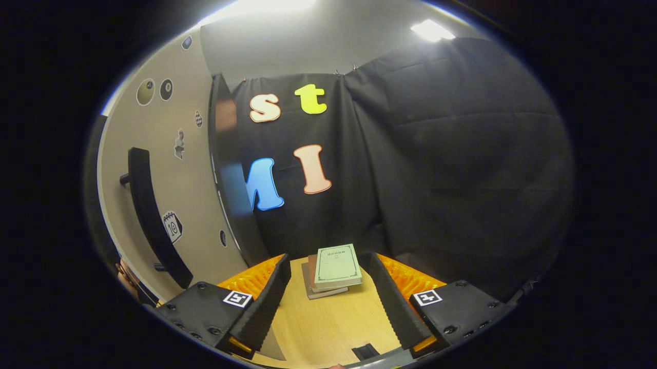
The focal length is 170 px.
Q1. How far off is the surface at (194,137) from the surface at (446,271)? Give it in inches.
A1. Looks like 42.1 in.

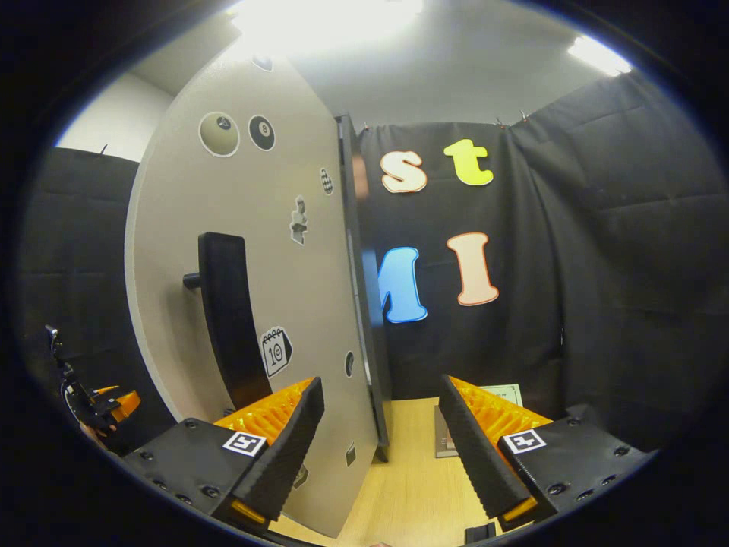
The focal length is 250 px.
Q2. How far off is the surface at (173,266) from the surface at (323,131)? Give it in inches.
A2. Looks like 13.7 in.

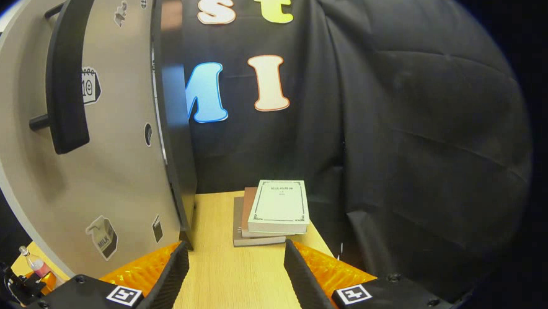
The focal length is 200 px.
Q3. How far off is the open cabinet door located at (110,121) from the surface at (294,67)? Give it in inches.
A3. Looks like 31.7 in.

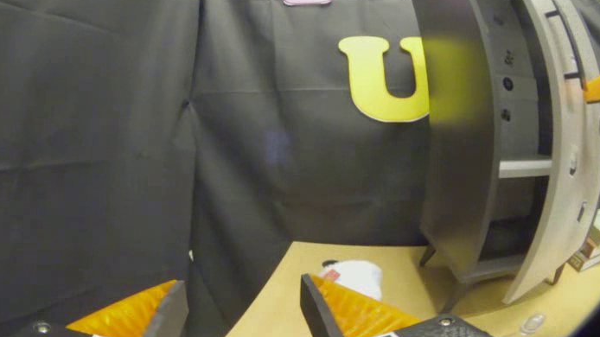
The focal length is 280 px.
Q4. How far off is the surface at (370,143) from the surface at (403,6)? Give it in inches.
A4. Looks like 17.1 in.

